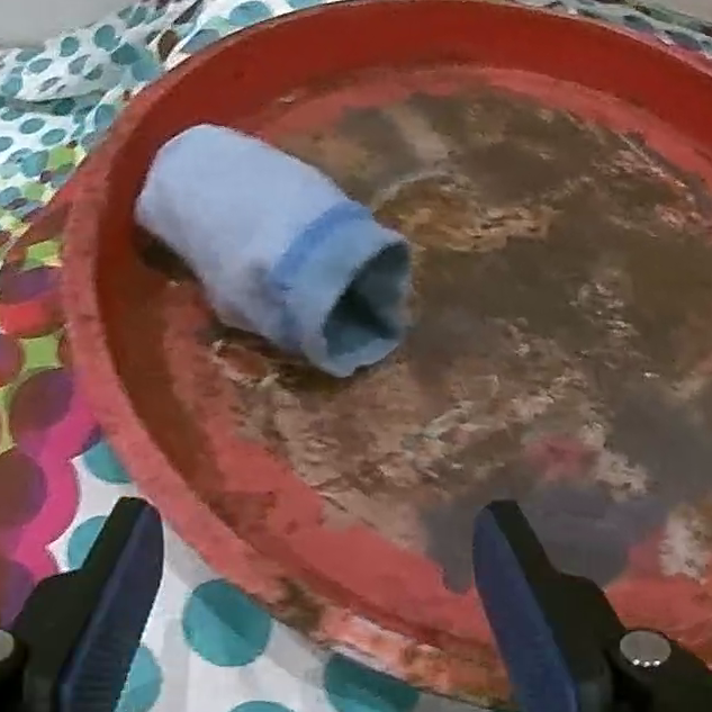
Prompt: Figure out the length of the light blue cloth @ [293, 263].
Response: It measures roughly 10 cm.

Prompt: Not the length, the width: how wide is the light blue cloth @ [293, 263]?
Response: Something like 5 cm.

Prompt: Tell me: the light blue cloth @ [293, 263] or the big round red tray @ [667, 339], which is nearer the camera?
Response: The closer one is the light blue cloth.

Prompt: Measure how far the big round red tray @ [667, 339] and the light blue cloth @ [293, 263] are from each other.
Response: Around 14 cm.

